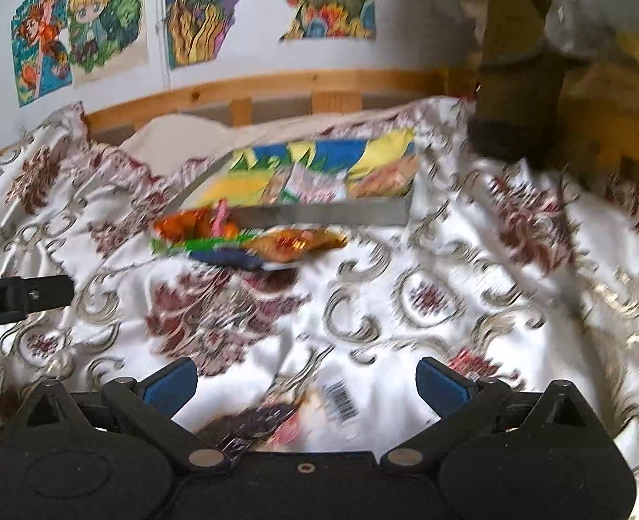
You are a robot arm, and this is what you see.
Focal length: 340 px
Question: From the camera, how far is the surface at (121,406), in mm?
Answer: 67mm

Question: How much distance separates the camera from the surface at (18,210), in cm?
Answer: 41.2cm

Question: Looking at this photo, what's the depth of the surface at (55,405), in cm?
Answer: 6.1cm

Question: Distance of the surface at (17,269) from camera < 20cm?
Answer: no

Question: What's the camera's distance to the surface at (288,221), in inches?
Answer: 16.4in

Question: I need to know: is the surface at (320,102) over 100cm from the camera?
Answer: no

